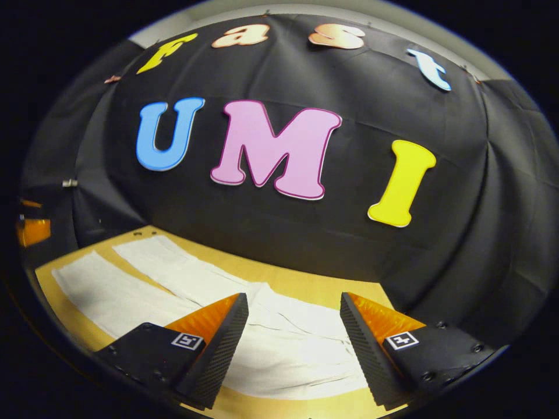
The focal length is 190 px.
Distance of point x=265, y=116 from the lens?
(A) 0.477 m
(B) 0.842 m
(A) 0.477 m

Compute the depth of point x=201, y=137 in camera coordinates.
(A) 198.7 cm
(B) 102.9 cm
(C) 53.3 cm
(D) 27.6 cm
(C) 53.3 cm

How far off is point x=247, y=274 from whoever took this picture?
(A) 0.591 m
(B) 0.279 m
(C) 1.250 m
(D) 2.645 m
(A) 0.591 m

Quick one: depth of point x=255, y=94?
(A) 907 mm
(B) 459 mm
(B) 459 mm

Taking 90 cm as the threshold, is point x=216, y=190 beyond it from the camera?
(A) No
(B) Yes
(A) No

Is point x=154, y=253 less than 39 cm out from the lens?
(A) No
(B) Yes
(A) No

